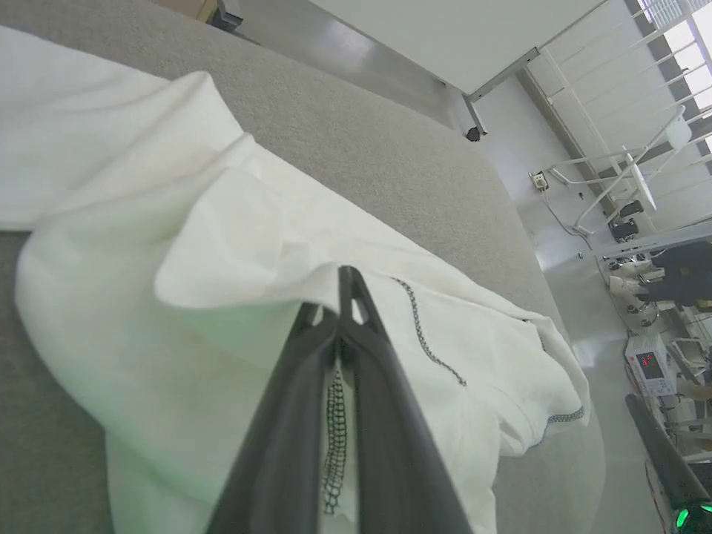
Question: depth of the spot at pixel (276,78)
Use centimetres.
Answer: 25 centimetres from the camera.

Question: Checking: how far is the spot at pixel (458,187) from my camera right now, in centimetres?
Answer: It's about 41 centimetres away.

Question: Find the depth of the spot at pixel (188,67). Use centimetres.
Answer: Looks like 19 centimetres.

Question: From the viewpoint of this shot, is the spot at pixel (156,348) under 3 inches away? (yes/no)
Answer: No.

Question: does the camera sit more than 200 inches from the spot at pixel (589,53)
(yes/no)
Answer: No.

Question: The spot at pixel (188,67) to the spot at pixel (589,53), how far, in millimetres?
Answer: The distance is about 3248 millimetres.

